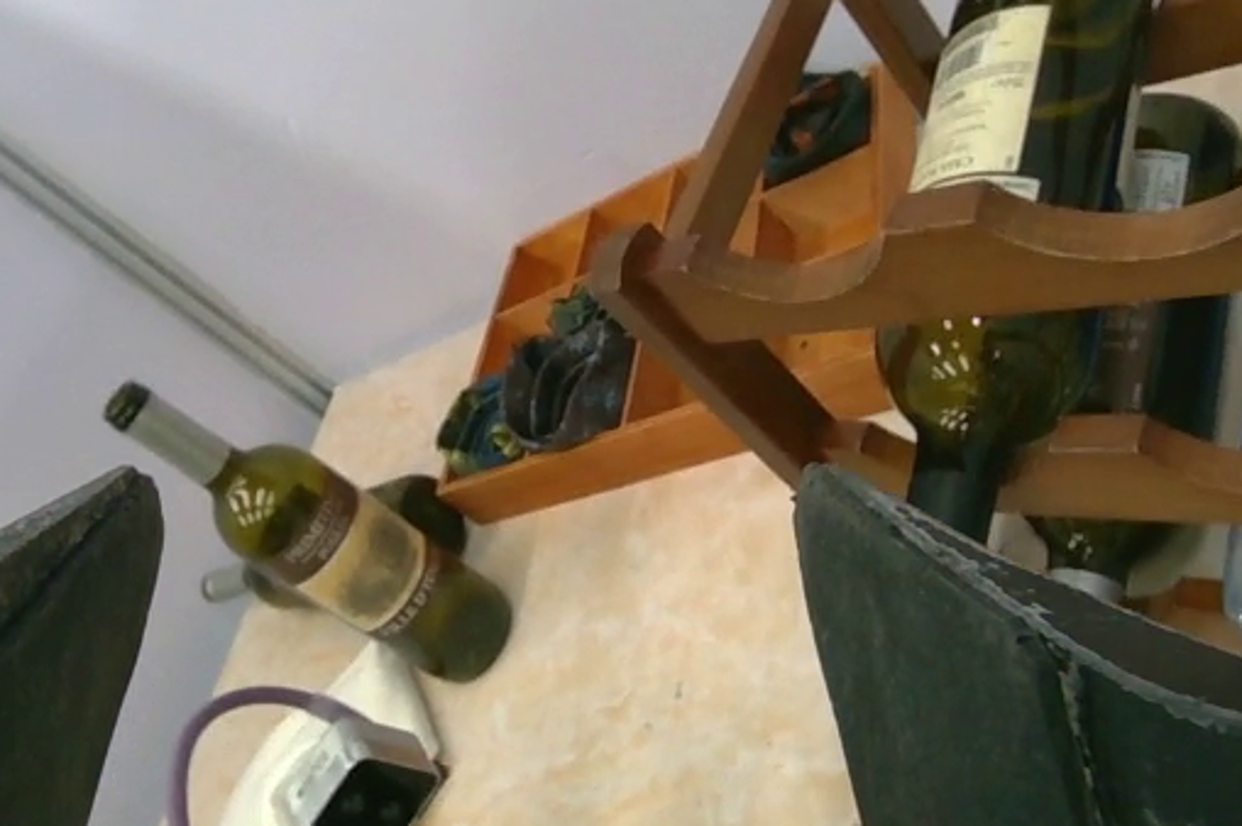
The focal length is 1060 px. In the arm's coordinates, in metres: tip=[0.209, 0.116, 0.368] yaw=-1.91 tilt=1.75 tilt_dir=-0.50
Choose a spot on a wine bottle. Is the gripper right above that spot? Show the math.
Wine bottle: at (1186, 162)
Going straight down, the gripper lands: below the image
Error right in the image ≈ 0.162 m
Error up in the image ≈ 0.301 m
Image right, in the arm's axes = (cos(yaw), sin(yaw)) = (cos(-1.91), sin(-1.91)) = (-0.333, -0.943)
Image up, in the arm's axes = (-sin(yaw), cos(yaw)) = (0.943, -0.333)
Move = error right · image right + error up · image up = 0.162 · (-0.333, -0.943) + 0.301 · (0.943, -0.333) = (0.230, -0.253) m
Goal = tip + move = (0.209, 0.116) + (0.230, -0.253) = (0.439, -0.137) m
Distance to move = √(0.230² + (-0.253)²) = 0.342 m
Lined up (within 0.02 m)? 0.342 ≥ 0.02, so no
